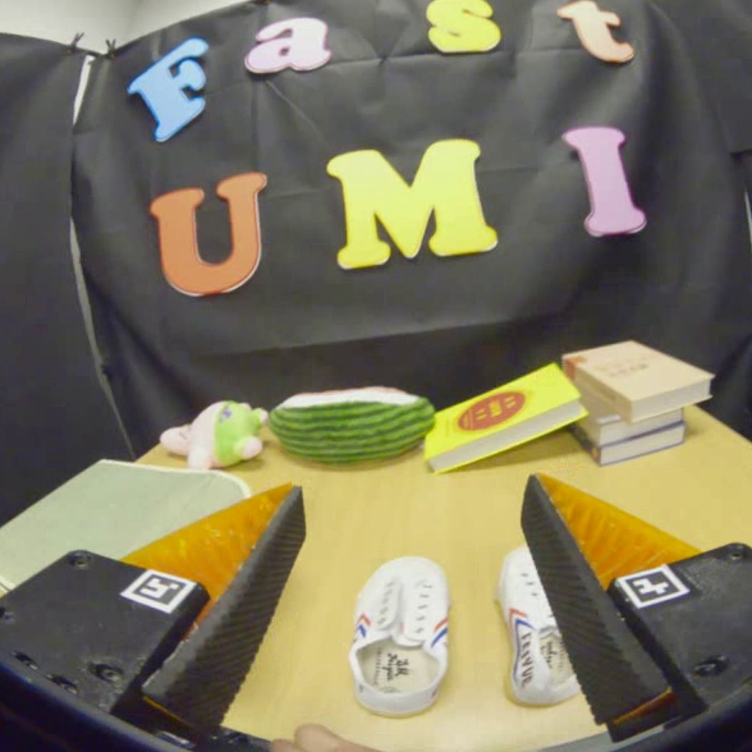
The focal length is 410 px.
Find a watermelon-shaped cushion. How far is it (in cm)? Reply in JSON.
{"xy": [352, 423], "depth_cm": 65.6}
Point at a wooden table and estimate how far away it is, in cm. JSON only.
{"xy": [728, 494], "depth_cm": 37.0}
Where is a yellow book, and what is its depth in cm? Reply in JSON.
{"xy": [503, 415], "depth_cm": 65.6}
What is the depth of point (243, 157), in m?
0.912
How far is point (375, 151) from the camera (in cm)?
91.1
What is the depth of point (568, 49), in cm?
85.4
